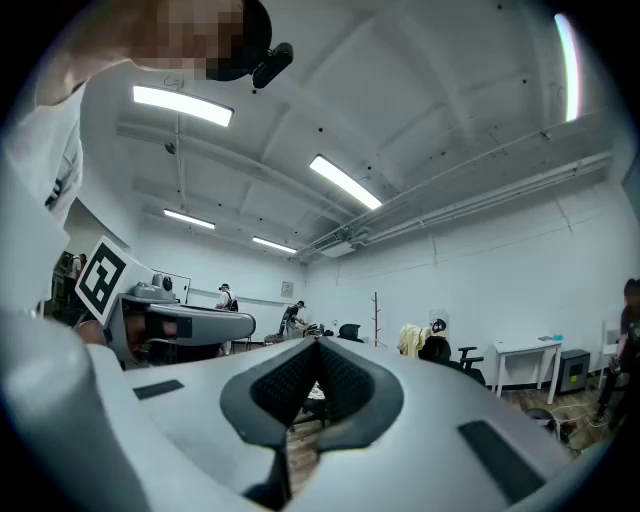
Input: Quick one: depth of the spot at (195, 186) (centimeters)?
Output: I'd say 247.0 cm.
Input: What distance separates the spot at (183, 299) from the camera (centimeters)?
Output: 302.8 cm, roughly.
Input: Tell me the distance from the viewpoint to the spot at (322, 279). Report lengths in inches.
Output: 189.3 in, roughly.
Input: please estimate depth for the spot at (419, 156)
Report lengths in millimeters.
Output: About 1989 mm.
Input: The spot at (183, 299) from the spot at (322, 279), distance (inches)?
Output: Just about 159.1 in.
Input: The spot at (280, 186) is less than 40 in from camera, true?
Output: no
